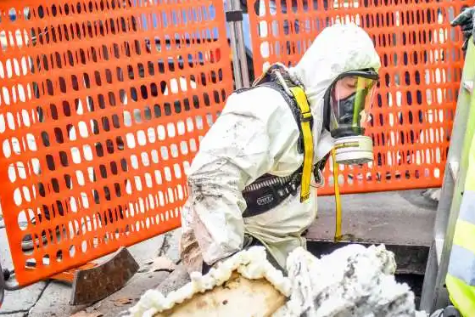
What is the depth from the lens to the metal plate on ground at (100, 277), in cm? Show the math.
Edge pixels: (70, 301), (138, 265)
Real size across the view ~ 35.7 cm
Size in the image = sqrt((138 - 70)**2 + (301 - 265)**2) = 77 px
Focal length ~ 670 px
Depth = focal length * real size / size in the image = 670 * 35.7 / 77 = 310.6 cm
